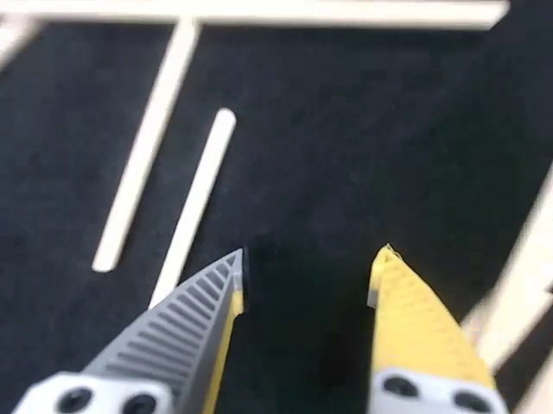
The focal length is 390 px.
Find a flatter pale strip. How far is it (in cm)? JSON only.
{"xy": [181, 47], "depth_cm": 12.4}
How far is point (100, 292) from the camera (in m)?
0.13
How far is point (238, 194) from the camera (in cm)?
12.7
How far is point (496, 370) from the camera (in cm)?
13.4
